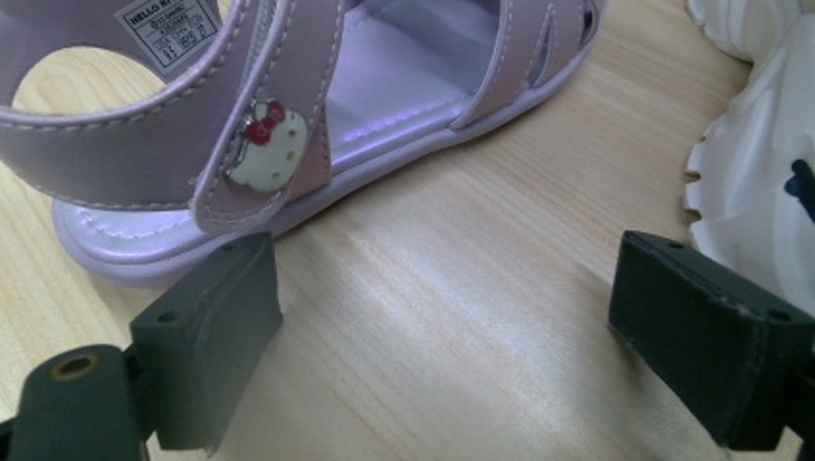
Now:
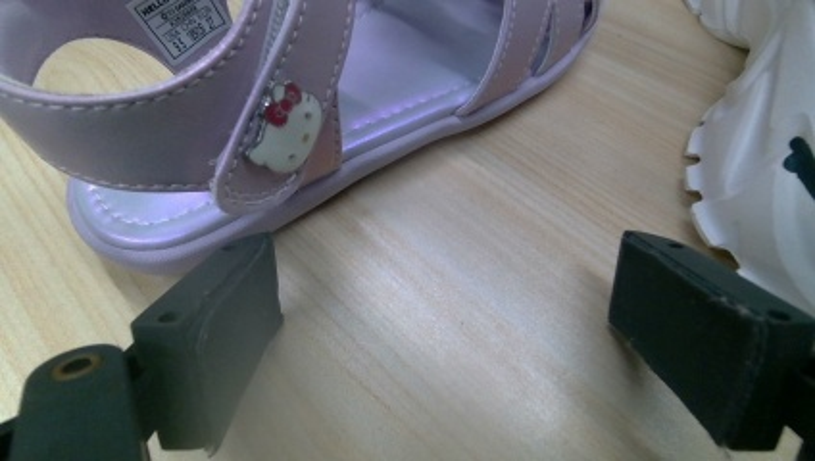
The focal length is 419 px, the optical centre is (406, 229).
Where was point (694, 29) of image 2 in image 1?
[698, 41]
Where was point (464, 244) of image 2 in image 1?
[455, 261]
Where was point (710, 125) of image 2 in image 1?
[711, 142]
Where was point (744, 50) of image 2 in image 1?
[748, 64]
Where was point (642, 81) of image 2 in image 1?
[643, 94]
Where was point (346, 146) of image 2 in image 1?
[336, 160]
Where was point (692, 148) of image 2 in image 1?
[693, 165]
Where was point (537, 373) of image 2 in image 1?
[526, 397]
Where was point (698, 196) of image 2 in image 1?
[697, 216]
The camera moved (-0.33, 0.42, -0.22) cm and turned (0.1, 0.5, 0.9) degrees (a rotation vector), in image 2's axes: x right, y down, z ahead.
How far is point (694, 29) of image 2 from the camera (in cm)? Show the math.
Same point in image 1: (698, 41)
Lens distortion: small
With the camera's turn undone = (698, 41) rotated by (-0.1, -0.5, -0.9) degrees = (689, 38)
Parallax in y = 38 - 29 = 9 px, too small to triangulate
Depth by eye ≈ 15.2 cm
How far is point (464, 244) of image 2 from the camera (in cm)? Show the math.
Same point in image 1: (455, 261)
Lens distortion: small
With the camera's turn undone = (455, 261) rotated by (-0.1, -0.5, -0.9) degrees = (452, 261)
Parallax in y = 261 - 244 = 17 px
Pixels from centre = 261 - 229 = 32 px
Depth = (focal length * move down - pixels from centre * move ahead) / parallax = (419 * 0.42 - 32 * (-0.22)) / 17 = (175.98 - (-7.04)) / 17 = 183.02 / 17 = 10.8 cm
